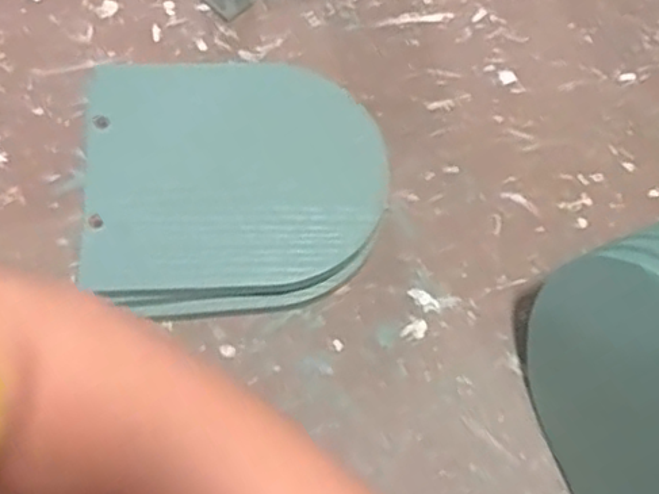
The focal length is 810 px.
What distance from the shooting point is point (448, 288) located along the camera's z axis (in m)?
0.483

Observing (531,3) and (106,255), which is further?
(531,3)

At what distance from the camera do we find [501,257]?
493mm

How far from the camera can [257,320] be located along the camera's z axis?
1.556ft

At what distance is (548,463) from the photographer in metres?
0.451

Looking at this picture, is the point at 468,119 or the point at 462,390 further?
the point at 468,119

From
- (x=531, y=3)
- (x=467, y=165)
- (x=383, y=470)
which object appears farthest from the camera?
(x=531, y=3)

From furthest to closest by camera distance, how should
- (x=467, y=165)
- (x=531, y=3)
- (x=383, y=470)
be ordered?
(x=531, y=3) → (x=467, y=165) → (x=383, y=470)

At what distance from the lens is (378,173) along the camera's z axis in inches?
18.46

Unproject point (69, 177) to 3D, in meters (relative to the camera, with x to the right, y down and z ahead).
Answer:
(-0.162, -0.043, 0.502)

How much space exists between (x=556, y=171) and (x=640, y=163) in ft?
0.187

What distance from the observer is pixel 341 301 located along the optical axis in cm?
47.8

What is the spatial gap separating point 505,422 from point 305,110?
21.7 centimetres

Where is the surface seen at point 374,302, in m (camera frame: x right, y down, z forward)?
(0.027, 0.033, 0.479)

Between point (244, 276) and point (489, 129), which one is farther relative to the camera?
point (489, 129)

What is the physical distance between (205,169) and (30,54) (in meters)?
0.166

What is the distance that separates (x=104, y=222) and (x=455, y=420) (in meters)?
0.225

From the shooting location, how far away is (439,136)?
52.5 cm

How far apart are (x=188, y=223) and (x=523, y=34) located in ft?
0.897

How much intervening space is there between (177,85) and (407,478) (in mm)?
266

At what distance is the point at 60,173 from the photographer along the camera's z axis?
0.503 metres

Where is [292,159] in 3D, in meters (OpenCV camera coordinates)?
(-0.022, -0.052, 0.476)

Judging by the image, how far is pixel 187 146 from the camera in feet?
1.562
